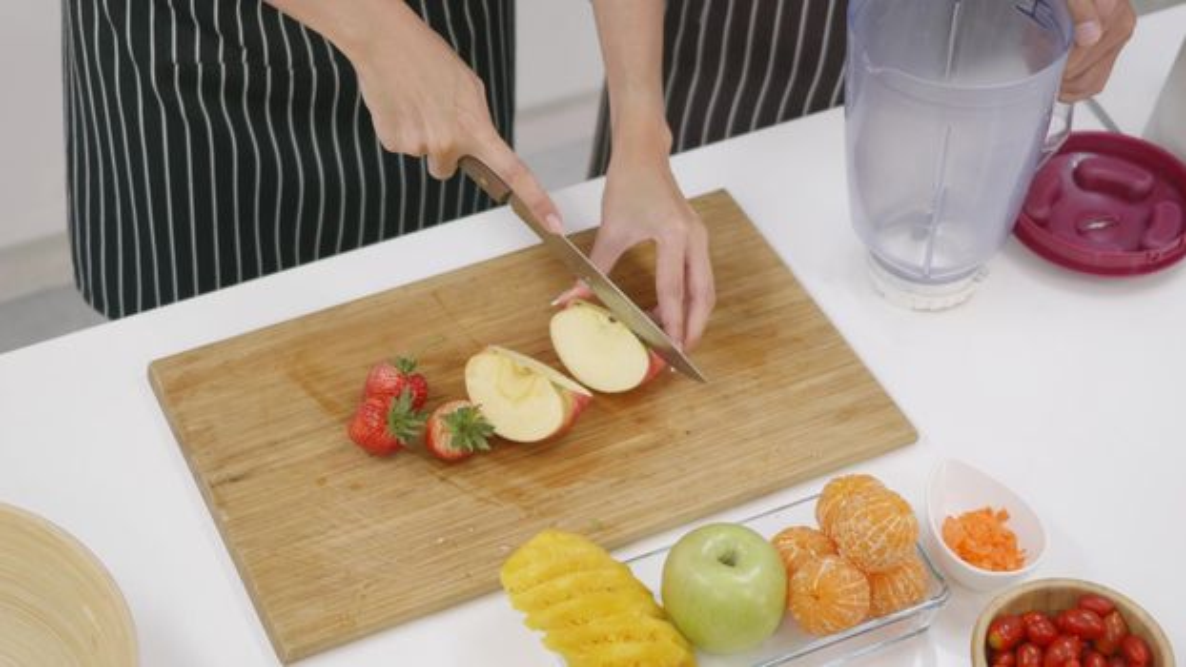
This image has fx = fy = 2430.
Prompt: How far away from the viewer does the kitchen knife at x=584, y=269 sit? I need it in metres.
Response: 1.60

Prompt: Depth to the white ceramic bowl at x=965, y=498, please. I need it in metres.
Response: 1.50

Prompt: What distance separates the apple slice at x=523, y=395 from the pineapple slice at x=613, y=635? I need it in metres.
Response: 0.22

Prompt: Identify the one closer to the camera: point x=550, y=330 or the pineapple slice at x=613, y=635.
Response: pineapple slice at x=613, y=635

Prompt: Estimate the camera's range to the green apple at x=725, y=587. I need it in metres.
Response: 1.38

Prompt: Give the depth of the apple slice at x=523, y=395 relative to the camera. I need it in metres.
Response: 1.53

